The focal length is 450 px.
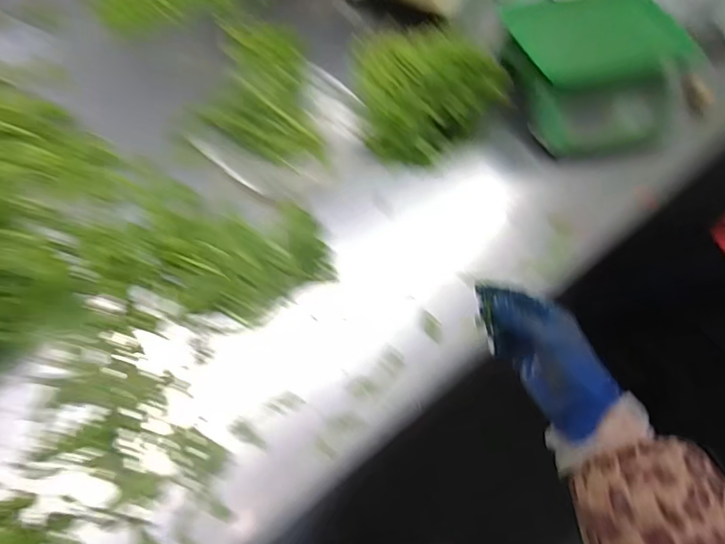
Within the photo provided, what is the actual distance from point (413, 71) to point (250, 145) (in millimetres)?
275

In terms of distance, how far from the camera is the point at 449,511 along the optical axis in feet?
2.62

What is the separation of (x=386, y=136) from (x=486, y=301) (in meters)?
0.40

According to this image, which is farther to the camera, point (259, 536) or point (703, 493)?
point (259, 536)

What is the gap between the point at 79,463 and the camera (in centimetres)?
48.5

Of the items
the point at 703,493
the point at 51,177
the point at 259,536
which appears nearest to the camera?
the point at 703,493

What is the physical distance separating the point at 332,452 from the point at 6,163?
2.052 feet

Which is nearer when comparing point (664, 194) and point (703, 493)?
point (703, 493)

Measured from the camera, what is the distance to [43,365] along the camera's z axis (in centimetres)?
53.5

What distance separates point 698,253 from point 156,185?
45.68 inches

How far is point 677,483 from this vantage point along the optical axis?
30.3 centimetres

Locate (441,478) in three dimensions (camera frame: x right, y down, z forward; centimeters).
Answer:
(14.5, 37.8, 82.2)

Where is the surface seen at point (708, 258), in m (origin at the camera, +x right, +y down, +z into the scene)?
(0.794, -0.031, 1.031)

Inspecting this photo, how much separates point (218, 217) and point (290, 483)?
14.33 inches

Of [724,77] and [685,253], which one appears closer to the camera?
[724,77]

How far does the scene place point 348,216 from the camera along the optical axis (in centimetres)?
67.8

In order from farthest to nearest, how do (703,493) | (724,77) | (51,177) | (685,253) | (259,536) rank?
1. (685,253)
2. (724,77)
3. (51,177)
4. (259,536)
5. (703,493)

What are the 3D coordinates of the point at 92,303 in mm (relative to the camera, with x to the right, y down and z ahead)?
(-344, 39, 571)

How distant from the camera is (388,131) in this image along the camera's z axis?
0.70 metres

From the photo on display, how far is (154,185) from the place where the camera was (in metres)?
0.66

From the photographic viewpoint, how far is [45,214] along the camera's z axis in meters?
0.65

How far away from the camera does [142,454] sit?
1.623 ft

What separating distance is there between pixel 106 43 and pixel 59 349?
577 mm
